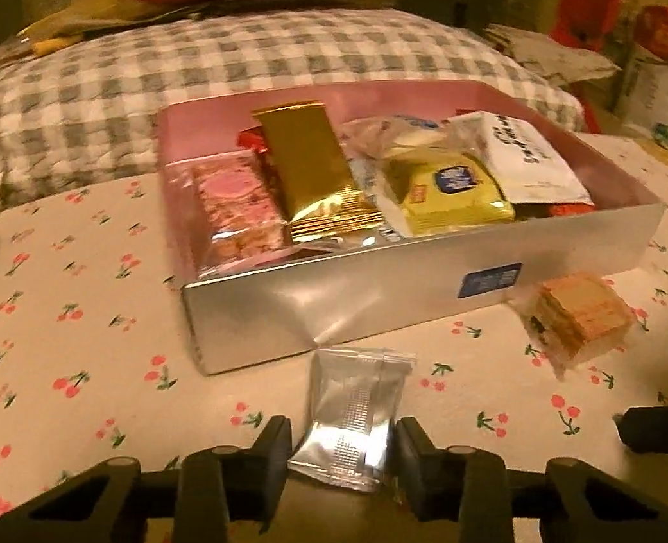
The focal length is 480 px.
Tell me the distance between the point at (236, 5) and the crinkly silver foil snack packet near (355, 414). I need it in cm. If something is missing from the image, reply "can't see it".
45.9 centimetres.
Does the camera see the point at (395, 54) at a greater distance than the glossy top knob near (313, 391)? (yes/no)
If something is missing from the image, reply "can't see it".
can't see it
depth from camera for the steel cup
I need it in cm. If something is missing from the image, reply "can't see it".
can't see it
Find the silver pink-lined snack box and give the pixel. If something is missing from the image, reply "can't see it".
(411, 284)
